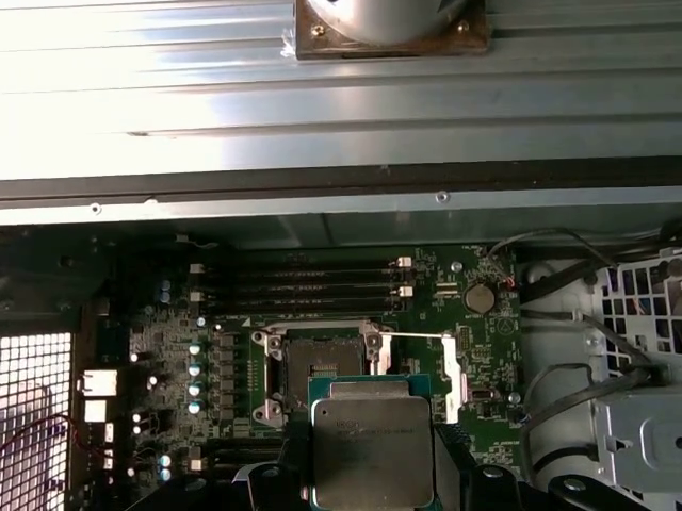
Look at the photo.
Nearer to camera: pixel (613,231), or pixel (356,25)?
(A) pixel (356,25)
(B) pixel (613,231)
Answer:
(B)
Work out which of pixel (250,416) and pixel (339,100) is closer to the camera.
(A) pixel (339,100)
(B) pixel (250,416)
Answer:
(B)
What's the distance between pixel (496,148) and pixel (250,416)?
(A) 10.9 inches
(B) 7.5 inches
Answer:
(A)
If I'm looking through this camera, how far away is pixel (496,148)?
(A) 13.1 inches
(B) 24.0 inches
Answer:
(A)
